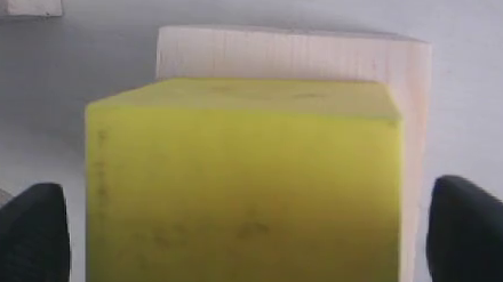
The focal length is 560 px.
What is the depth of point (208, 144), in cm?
10.5
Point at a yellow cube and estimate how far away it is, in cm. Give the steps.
Pixel: (241, 223)
Edge pixels: (87, 219), (399, 219)
Size in pixels = 399 - 87 = 312 px
Real size ≈ 5.8 cm
Distance from the camera = focal length × real size / size in pixels = 560 × 5.8 / 312 = 10.4 cm
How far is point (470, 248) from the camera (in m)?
0.100
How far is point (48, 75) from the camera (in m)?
0.266
